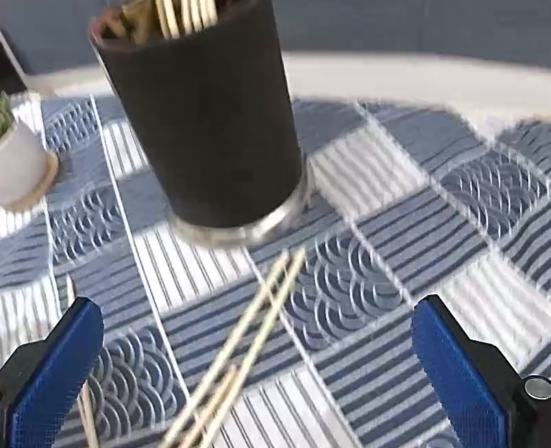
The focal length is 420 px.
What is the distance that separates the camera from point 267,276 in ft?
0.94

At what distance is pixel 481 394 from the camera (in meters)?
0.07

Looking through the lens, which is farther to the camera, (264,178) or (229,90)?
(264,178)

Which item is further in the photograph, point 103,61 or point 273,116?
point 273,116

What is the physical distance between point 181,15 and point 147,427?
0.875 ft

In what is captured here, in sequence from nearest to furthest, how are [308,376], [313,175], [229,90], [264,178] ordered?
[229,90]
[308,376]
[264,178]
[313,175]

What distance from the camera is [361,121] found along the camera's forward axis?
1.175ft

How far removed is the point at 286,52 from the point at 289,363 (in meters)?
0.33

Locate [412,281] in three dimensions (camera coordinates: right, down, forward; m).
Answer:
(0.089, 0.039, 0.265)

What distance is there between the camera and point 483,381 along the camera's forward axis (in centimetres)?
7.6

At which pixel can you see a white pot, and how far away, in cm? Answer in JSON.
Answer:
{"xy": [4, 149], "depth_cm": 31.8}

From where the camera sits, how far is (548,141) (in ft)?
1.00

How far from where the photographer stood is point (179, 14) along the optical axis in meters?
0.25

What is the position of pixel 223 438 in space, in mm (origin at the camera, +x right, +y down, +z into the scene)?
(-29, 126, 224)

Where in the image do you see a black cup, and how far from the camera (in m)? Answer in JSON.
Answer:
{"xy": [208, 116], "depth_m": 0.220}

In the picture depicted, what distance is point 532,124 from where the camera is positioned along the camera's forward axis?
322 mm

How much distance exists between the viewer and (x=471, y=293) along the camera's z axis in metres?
0.25

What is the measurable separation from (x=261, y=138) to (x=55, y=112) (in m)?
0.34

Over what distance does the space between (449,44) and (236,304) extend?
0.32 metres
